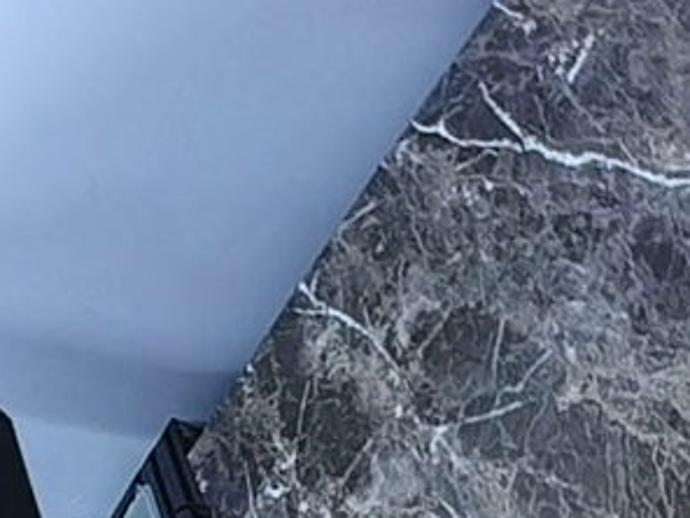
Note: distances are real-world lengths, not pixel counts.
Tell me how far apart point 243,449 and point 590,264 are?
330 mm

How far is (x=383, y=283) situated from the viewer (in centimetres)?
57.9

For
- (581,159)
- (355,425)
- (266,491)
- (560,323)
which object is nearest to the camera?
(560,323)

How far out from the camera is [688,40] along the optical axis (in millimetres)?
446

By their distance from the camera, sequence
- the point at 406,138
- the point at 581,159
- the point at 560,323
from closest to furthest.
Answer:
1. the point at 560,323
2. the point at 581,159
3. the point at 406,138

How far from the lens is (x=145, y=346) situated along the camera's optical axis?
688 mm

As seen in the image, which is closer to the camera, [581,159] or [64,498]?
[581,159]

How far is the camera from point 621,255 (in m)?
0.425

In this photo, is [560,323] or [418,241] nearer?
[560,323]

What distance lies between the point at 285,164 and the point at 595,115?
0.908ft

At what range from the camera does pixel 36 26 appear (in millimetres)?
542

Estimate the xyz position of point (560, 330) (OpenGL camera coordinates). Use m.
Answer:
(0.121, -0.039, -0.437)

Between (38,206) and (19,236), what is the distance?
0.097 feet

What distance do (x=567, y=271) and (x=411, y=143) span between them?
213mm

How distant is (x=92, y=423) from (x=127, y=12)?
366mm

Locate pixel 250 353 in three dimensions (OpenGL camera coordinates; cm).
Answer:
(-8.8, -8.7, -73.6)

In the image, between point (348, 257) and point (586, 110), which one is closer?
point (586, 110)

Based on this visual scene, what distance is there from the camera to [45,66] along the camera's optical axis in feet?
1.832

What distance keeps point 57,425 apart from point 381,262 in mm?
341

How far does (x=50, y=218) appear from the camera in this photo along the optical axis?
0.608m

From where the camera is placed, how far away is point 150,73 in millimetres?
592

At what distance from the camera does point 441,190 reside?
22.47 inches

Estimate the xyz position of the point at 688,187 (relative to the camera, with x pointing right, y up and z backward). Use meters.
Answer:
(0.187, 0.040, -0.407)
